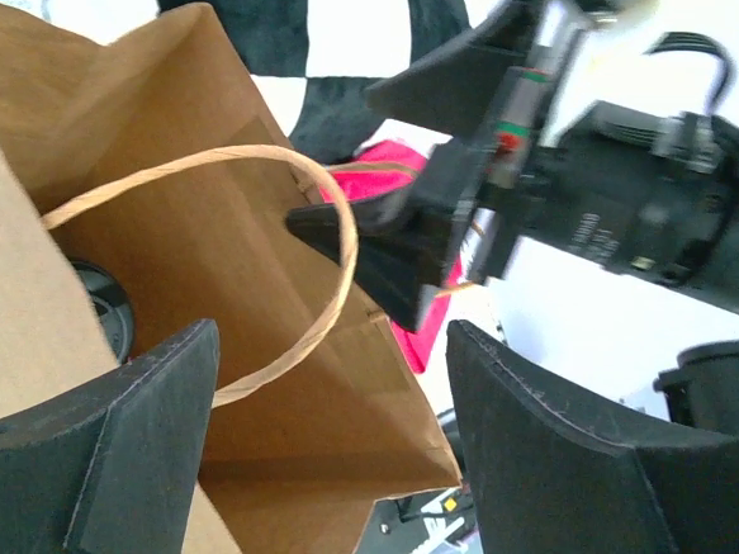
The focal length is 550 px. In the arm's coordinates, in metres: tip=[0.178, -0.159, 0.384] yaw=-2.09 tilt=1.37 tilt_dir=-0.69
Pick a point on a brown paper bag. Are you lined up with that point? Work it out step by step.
Brown paper bag: at (46, 113)
Spot straight below the gripper: (15, 438)
Gap right in the image ~ -0.066 m, ignoring height (the point only appears right of the landing spot because of the viewpoint)
Gap up in the image ~ 0.116 m
Image right, in the arm's axes = (cos(yaw), sin(yaw)) = (cos(-2.09), sin(-2.09)) = (-0.496, -0.868)
Image up, in the arm's axes = (-sin(yaw), cos(yaw)) = (0.868, -0.496)
Move = gap right * image right + gap up * image up = -0.066 * (-0.496, -0.868) + 0.116 * (0.868, -0.496) = (0.133, 0.000) m
Target = tip + move = (0.178, -0.159) + (0.133, 0.000) = (0.311, -0.159) m
Length of the move = sqrt(0.133**2 + 0.000**2) = 0.133 m
Lined up (within 0.02 m)? 0.133 >= 0.02, so no
